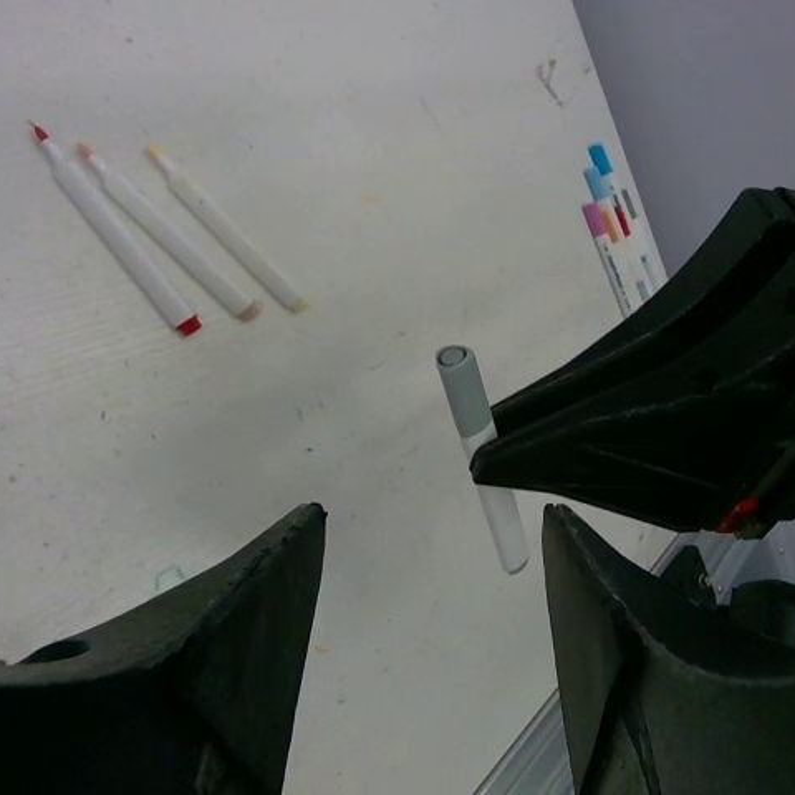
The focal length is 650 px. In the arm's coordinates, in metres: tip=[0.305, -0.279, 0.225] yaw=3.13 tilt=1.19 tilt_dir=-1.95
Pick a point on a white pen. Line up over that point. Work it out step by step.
White pen: pixel (211, 216)
Spot straight below the gripper: (152, 525)
Offset right in the picture: about 0.011 m
Offset up in the picture: about 0.161 m
Picture right, in the arm's axes = (cos(yaw), sin(yaw)) = (cos(3.13), sin(3.13)) = (-1.000, 0.012)
Picture up, in the arm's axes = (-sin(yaw), cos(yaw)) = (-0.012, -1.000)
Move = offset right * picture right + offset up * picture up = 0.011 * (-1.000, 0.012) + 0.161 * (-0.012, -1.000) = (-0.013, -0.161) m
Target = tip + move = (0.305, -0.279) + (-0.013, -0.161) = (0.292, -0.440) m
Length of the move = sqrt((-0.013)^2 + (-0.161)^2) = 0.162 m
Lined up already (within 0.02 m)? 0.162 >= 0.02, so no
